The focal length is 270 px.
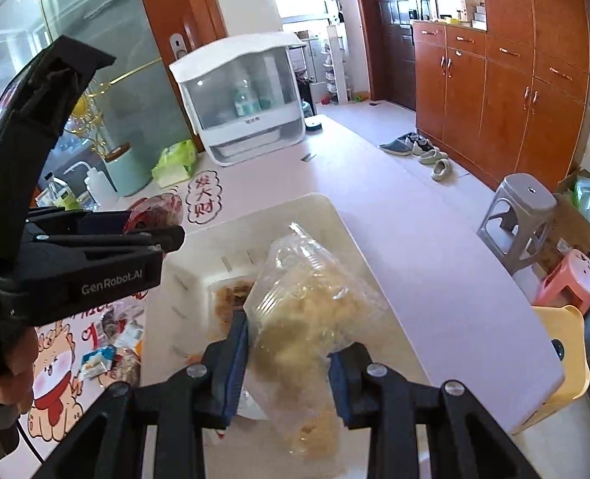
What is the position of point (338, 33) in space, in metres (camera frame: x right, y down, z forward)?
(0.541, -2.457, 2.426)

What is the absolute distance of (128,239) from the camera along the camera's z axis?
4.70 inches

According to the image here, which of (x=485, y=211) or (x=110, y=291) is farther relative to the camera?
(x=485, y=211)

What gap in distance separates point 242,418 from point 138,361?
5.95 inches

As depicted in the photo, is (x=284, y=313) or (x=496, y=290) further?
(x=496, y=290)

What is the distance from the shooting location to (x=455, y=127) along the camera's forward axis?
1.549 meters

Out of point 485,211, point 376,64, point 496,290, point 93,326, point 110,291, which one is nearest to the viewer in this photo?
point 110,291

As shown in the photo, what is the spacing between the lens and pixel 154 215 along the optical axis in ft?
0.551

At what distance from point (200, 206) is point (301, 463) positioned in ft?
1.613

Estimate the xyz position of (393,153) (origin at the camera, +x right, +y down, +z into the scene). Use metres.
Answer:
(0.768, -0.673, 1.898)

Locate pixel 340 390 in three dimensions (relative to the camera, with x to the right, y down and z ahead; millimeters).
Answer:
(15, 48, 74)

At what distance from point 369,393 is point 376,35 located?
11.153 feet

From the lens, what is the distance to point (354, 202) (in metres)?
0.449

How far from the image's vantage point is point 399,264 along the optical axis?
344 mm

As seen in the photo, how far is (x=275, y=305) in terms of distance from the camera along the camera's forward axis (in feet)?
0.347

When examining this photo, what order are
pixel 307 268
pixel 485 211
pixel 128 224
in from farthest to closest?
pixel 485 211 > pixel 128 224 > pixel 307 268

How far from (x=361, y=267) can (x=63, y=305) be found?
0.247 m

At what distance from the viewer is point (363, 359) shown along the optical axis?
3.24 inches

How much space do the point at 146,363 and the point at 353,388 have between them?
0.228 metres

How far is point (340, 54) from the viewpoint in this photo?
8.294 feet

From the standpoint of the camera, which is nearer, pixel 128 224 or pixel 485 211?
pixel 128 224

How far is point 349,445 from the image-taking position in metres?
0.197

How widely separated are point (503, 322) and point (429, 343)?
0.113 metres
